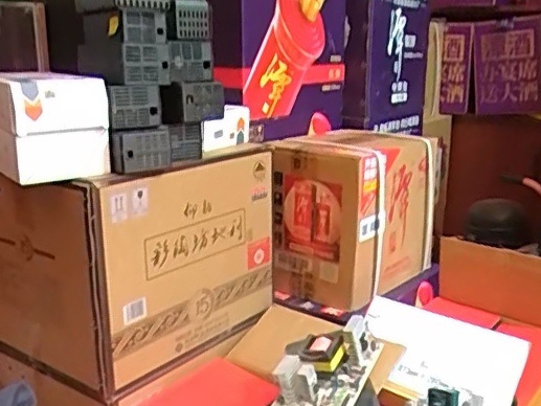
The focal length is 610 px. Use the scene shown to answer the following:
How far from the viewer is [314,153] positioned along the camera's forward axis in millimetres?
1049

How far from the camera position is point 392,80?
1327 mm

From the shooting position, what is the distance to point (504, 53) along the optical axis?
1.52 m

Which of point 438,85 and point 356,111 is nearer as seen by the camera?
point 356,111

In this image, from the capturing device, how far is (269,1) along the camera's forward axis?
106.5 cm

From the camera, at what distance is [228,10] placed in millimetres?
1031

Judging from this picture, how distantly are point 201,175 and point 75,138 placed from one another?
20.5 cm

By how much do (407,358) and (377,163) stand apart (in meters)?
0.32

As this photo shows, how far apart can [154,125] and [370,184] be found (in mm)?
389

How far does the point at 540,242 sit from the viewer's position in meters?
1.49

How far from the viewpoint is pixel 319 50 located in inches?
46.97

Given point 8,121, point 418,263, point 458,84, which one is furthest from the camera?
point 458,84

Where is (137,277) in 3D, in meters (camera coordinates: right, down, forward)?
(-0.186, 0.105, 0.860)

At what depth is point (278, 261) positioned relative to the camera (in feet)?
3.73

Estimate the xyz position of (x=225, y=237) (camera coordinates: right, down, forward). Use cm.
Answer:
(-7.3, 5.5, 99.2)

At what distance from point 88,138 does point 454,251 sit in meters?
0.76

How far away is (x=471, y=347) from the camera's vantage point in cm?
88.4

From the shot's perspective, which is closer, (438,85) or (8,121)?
(8,121)

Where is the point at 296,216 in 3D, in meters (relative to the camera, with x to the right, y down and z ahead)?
(0.047, 0.024, 1.095)

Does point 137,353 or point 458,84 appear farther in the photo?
point 458,84

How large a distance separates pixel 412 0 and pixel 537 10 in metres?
0.38

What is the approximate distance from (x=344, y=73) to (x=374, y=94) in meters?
0.08

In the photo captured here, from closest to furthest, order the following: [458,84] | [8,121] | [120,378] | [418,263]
[8,121], [120,378], [418,263], [458,84]
